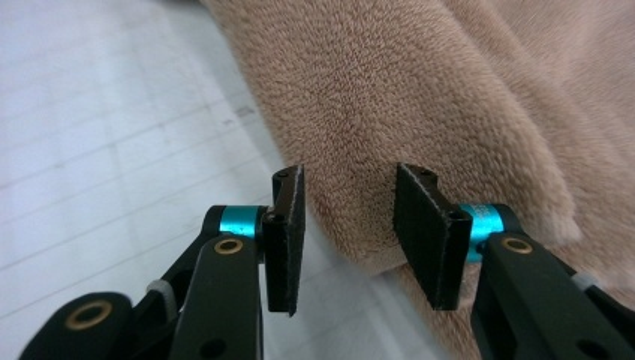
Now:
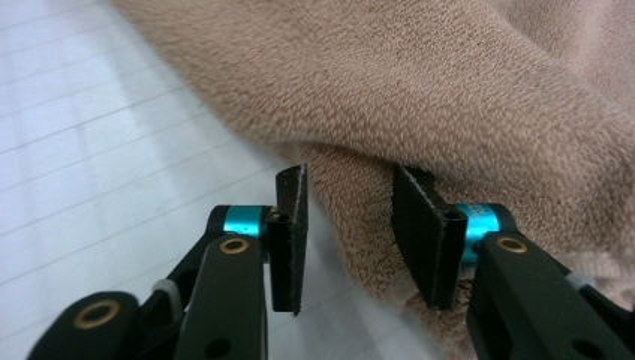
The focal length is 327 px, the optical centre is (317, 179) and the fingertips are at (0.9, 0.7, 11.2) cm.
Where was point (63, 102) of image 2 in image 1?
[96, 122]
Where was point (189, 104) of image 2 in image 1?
[215, 122]
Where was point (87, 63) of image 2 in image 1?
[119, 85]
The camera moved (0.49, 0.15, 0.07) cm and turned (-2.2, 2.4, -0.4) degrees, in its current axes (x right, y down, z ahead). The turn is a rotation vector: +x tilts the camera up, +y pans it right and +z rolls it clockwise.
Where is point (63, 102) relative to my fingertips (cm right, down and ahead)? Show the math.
In image 1: (96, 122)
Lens distortion: small
Corrected for the turn = (96, 122) rotated by (2.2, -2.4, 0.4) degrees = (74, 105)
Parallax in x = 74 − 63 = 11 px
Pixels from centre = 74 − 317 = -243 px
Depth = (focal length × move right − pixels from centre × move ahead) / parallax = (327 × 0.49 − (-243) × 0.07) / 11 = (160.23 − (-17.01)) / 11 = 177.24 / 11 = 16.1 cm
Right of the camera = (x − centre x) × depth / focal length = (63 − 317) × 16.1 / 327 = -12.5 cm
Down from the camera = (y − centre y) × depth / focal length = (102 − 179) × 16.1 / 327 = -3.8 cm
From the fingertips = (right, down, depth) − fingertips = (-12.5, -3.8, 16.1) − (0.9, 0.7, 11.2) = (-13.4, -4.5, 4.9) cm
Is that point where the fingertips would close? no
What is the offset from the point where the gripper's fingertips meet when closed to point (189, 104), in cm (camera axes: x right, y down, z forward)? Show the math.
In image 1: (215, 122)
Lens distortion: small, but there's too little parallax to triangulate reliably
Depth by eye ≈ 15.3 cm
Right of the camera = (x − centre x) × depth / focal length = (189 − 317) × 15.3 / 327 = -6.0 cm
Down from the camera = (y − centre y) × depth / focal length = (104 − 179) × 15.3 / 327 = -3.5 cm
From the fingertips = (right, down, depth) − fingertips = (-6.0, -3.5, 15.3) − (0.9, 0.7, 11.2) = (-6.9, -4.2, 4.1) cm
Is that point where the fingertips would close? no
